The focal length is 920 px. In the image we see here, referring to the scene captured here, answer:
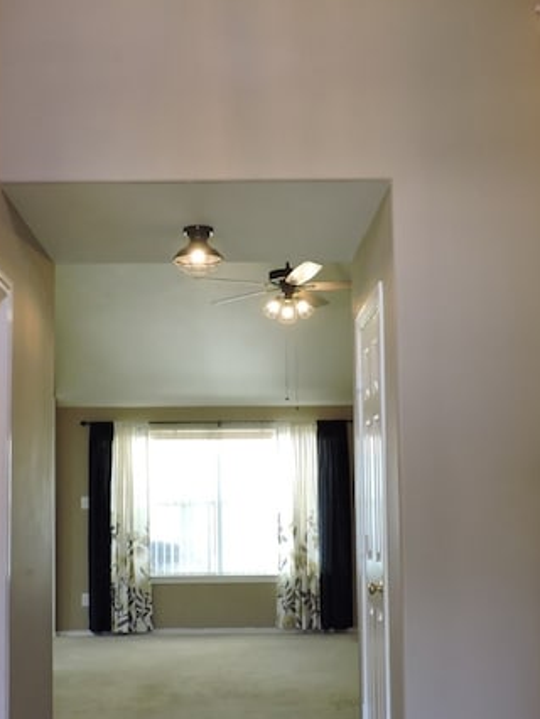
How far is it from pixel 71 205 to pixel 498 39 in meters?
1.66

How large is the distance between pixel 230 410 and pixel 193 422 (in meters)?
0.41

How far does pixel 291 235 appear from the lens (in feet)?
13.1

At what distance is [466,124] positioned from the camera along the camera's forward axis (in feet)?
10.9

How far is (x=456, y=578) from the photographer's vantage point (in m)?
3.11

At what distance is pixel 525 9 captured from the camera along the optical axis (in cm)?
338

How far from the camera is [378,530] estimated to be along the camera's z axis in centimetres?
363

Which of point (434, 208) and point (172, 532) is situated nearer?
point (434, 208)

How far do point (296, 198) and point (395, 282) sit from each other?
52 cm

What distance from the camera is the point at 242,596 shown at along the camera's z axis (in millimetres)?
9311

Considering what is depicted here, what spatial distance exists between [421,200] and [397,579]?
134 cm

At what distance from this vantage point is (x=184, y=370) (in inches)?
342

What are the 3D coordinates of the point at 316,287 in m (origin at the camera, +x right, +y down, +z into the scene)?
(0.27, -0.42, 5.49)

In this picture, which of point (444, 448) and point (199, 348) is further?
point (199, 348)

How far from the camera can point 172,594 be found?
30.5ft

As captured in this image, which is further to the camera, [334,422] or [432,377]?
[334,422]

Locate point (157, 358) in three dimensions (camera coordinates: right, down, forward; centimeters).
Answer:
(-105, 0, 852)

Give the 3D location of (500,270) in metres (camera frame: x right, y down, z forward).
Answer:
(0.81, -0.31, 3.27)

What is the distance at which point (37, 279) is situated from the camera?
155 inches

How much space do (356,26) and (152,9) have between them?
0.73 m

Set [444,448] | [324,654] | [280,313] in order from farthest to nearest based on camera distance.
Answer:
1. [324,654]
2. [280,313]
3. [444,448]

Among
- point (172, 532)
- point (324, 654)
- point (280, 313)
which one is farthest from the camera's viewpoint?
point (172, 532)

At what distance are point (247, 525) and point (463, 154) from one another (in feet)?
21.9
